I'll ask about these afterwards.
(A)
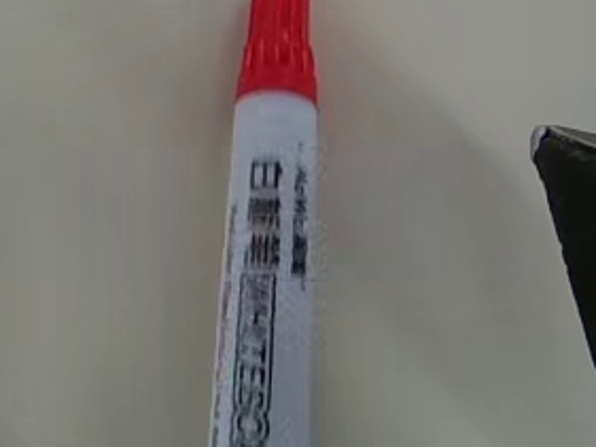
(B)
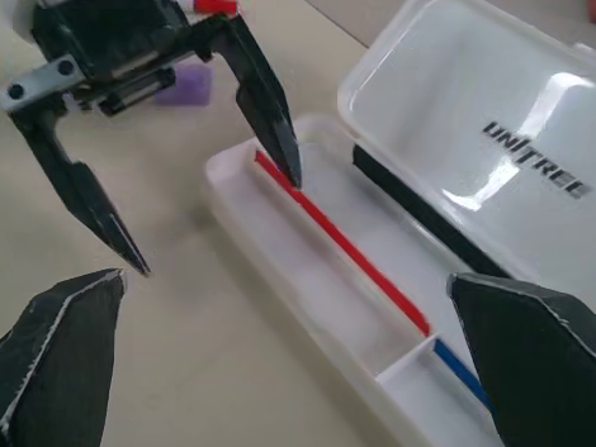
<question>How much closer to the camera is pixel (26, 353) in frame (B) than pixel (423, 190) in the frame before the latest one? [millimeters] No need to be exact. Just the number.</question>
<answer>77</answer>
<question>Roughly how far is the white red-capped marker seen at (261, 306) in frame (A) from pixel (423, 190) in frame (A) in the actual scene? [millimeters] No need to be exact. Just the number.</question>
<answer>34</answer>
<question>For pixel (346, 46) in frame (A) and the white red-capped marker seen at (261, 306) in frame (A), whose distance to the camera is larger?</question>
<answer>pixel (346, 46) in frame (A)</answer>
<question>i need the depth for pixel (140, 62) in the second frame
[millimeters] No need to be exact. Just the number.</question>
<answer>175</answer>
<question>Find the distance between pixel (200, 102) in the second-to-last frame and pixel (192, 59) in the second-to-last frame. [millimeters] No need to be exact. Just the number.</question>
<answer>9</answer>
